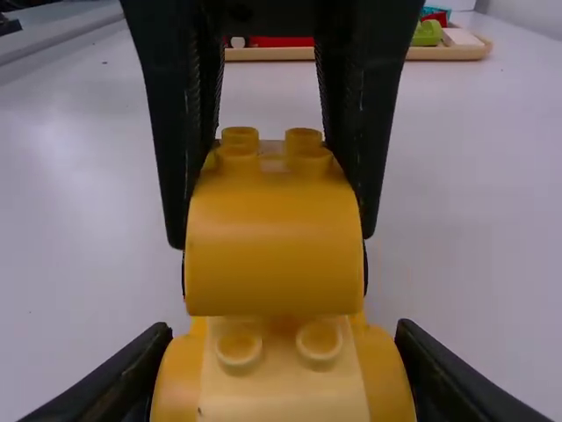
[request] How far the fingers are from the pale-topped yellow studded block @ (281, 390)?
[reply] 0.029 m
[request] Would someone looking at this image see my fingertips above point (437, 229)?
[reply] no
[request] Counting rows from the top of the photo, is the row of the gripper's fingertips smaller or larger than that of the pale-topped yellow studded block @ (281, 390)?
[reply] smaller
